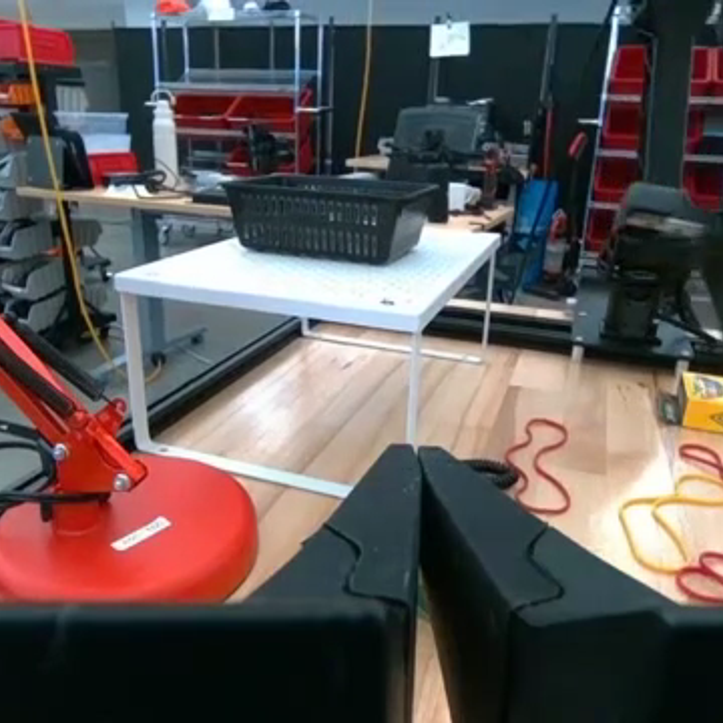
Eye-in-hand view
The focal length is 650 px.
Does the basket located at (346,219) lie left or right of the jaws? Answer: Left
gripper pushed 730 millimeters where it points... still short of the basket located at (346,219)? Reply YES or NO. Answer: NO
